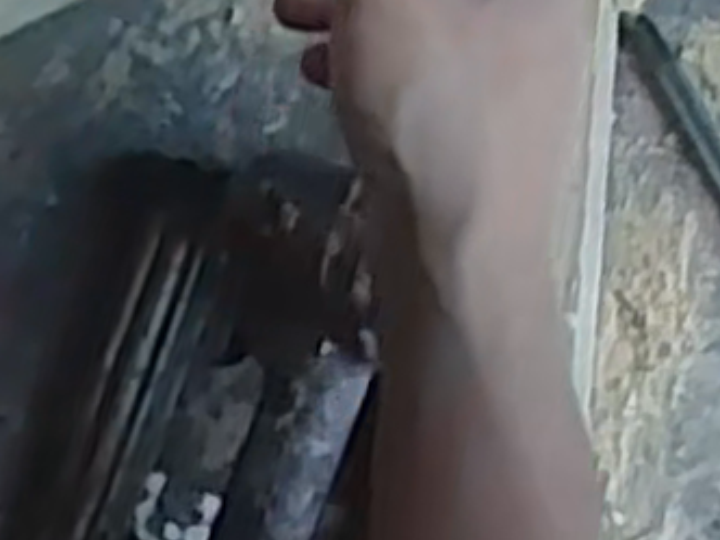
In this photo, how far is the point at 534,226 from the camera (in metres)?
0.38

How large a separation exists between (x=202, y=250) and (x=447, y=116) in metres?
0.26

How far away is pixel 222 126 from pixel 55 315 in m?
0.10

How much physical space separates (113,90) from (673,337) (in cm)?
24.9

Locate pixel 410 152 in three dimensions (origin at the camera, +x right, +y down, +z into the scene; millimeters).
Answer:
(12, -28, 384)

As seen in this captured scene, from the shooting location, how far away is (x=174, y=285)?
63.0cm

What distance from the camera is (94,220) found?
0.67m

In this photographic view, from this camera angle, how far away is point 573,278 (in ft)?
1.88

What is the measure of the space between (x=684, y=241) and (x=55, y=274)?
0.26 meters

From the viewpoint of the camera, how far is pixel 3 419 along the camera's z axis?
667 mm

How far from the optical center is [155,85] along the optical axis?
667mm

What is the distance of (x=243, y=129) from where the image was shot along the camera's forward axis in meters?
0.66

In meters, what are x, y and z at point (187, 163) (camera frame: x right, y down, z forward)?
(-0.065, -0.041, 0.633)

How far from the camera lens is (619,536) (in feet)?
1.97

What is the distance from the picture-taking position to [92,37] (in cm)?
67.2

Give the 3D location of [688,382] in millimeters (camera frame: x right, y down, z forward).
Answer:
(124, 43, 597)
